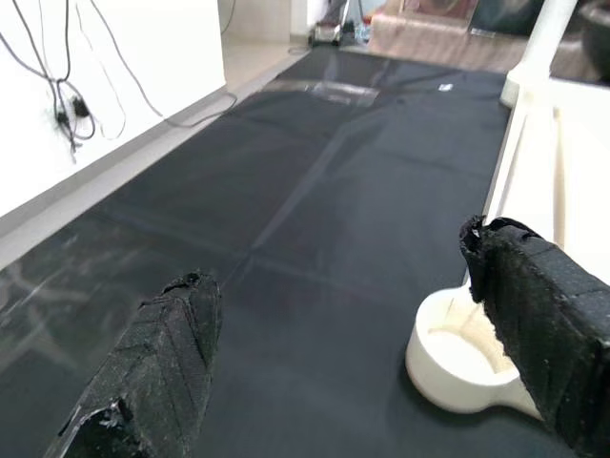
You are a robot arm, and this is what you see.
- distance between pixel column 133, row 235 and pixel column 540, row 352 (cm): 33
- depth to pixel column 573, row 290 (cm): 7
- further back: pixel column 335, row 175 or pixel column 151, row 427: pixel column 335, row 175
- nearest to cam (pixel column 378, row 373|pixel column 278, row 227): pixel column 378, row 373
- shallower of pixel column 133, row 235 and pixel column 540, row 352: pixel column 540, row 352
